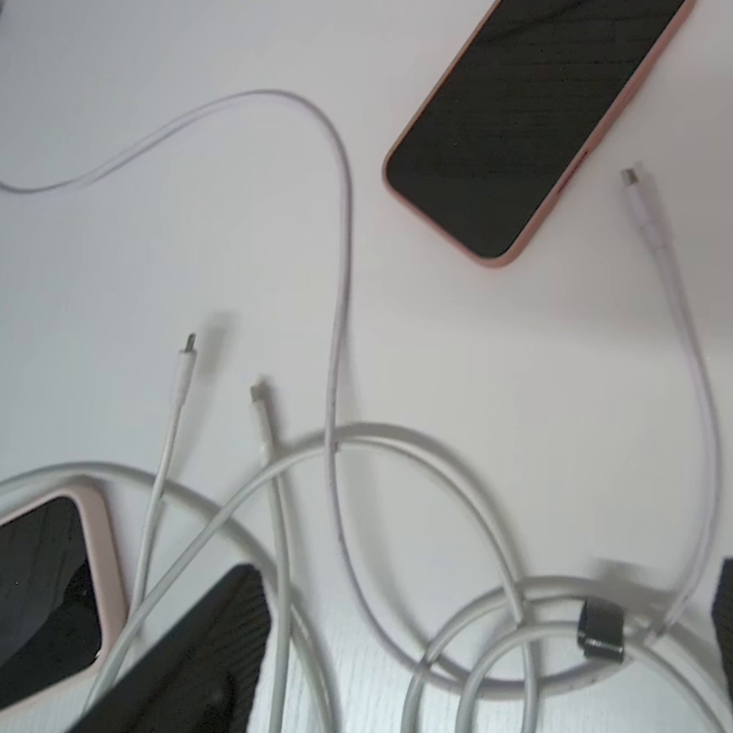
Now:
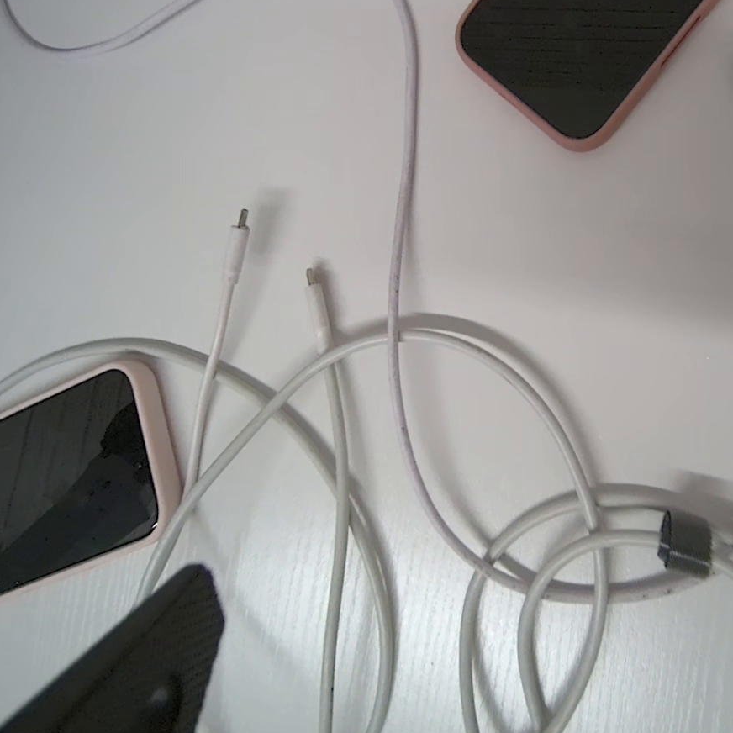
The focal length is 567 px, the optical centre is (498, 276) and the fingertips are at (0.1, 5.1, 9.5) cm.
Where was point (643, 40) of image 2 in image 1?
[542, 172]
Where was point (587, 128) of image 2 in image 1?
[498, 247]
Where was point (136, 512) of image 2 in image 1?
[82, 639]
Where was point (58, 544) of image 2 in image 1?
out of view
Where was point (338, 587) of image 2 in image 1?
[279, 705]
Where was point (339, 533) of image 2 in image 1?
[280, 647]
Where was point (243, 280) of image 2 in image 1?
[190, 400]
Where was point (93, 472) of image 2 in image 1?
[40, 603]
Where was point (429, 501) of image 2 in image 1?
[367, 607]
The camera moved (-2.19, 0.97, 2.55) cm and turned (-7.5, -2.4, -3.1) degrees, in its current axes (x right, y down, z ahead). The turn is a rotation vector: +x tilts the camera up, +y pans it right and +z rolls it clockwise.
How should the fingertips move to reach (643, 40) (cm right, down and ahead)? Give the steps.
Match in image 1: (542, 172)
Lens distortion: small
Corrected for the turn = (542, 172) rotated by (7.5, 2.4, 3.1) degrees = (576, 96)
Disparity in x = 576 - 643 = -67 px
Pixels from centre = 576 - 498 = 78 px
Depth = (focal length × move right - pixels from centre × move ahead) / disparity = (567 × (-2.19) - 78 × 2.55) / (-67) = (-1241.73 - 198.9) / (-67) = -1440.63 / (-67) = 21.5 cm
Right of the camera ≈ 5.5 cm
Down from the camera ≈ -8.3 cm
Offset = (right, down, depth) - fingertips = (5.5, -8.3, 21.5) - (0.1, 5.1, 9.5) = (5.4, -13.4, 12.0) cm
If I closed now, would that point be between the fingertips? no
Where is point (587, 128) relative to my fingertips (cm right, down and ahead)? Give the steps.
Match in image 1: (498, 247)
Lens distortion: small
Corrected for the turn = (498, 247) rotated by (7.5, 2.4, 3.1) degrees = (526, 172)
Disparity in x = 526 - 587 = -61 px
Pixels from centre = 526 - 498 = 28 px
Depth = (focal length × move right - pixels from centre × move ahead) / disparity = (567 × (-2.19) - 28 × 2.55) / (-61) = (-1241.73 - 71.4) / (-61) = -1313.13 / (-61) = 21.5 cm
Right of the camera ≈ 3.4 cm
Down from the camera ≈ -5.2 cm
Offset = (right, down, depth) - fingertips = (3.4, -5.2, 21.5) - (0.1, 5.1, 9.5) = (3.3, -10.3, 12.0) cm
If I closed now, would that point be between the fingertips? no
